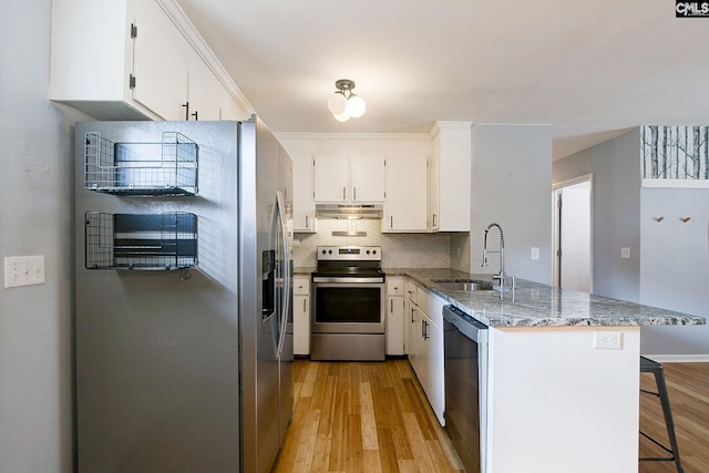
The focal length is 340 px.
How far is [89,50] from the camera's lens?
138 cm

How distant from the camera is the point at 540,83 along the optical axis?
250 centimetres

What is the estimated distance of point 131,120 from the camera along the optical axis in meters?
1.63

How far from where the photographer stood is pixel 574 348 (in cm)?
147

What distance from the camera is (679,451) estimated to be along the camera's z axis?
2.06 meters

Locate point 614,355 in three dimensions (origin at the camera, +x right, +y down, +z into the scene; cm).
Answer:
(112, 51, 147)

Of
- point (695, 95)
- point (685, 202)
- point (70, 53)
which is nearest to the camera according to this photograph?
point (70, 53)

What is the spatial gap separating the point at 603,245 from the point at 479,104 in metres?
2.45

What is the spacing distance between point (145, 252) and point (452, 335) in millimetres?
1599

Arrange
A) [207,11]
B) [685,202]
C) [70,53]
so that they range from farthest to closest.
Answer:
[685,202] > [207,11] > [70,53]

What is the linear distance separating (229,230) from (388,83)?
67.1 inches

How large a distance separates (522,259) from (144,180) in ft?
10.6

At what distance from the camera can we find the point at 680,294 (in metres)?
3.48

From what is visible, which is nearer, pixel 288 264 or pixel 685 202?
pixel 288 264

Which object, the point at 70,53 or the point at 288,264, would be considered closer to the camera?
the point at 70,53

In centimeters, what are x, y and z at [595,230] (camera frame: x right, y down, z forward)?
(289, -7, 408)

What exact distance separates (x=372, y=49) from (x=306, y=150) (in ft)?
5.86

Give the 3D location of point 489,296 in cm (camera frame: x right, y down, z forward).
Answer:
(79, 35, 200)

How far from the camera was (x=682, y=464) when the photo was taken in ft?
6.34

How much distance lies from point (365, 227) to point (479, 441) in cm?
274

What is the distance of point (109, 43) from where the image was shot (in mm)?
1383

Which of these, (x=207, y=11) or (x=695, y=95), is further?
(x=695, y=95)

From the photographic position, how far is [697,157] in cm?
351
